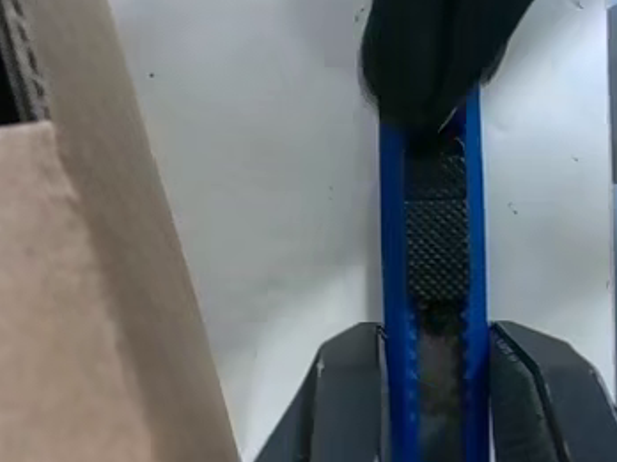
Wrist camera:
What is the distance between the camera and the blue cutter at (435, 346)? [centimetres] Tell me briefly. In camera coordinates, the blue cutter at (435, 346) has a depth of 9.9 centimetres.
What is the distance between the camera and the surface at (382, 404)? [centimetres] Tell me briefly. In camera coordinates, the surface at (382, 404) has a depth of 7.1 centimetres.
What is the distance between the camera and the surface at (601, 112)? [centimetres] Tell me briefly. In camera coordinates, the surface at (601, 112) has a depth of 11.8 centimetres.
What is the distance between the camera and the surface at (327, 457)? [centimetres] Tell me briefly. In camera coordinates, the surface at (327, 457) has a depth of 6.6 centimetres.
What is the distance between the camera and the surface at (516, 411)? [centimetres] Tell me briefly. In camera coordinates, the surface at (516, 411) has a depth of 7.7 centimetres.
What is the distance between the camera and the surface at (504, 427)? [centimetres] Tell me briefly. In camera coordinates, the surface at (504, 427) has a depth of 8.3 centimetres.
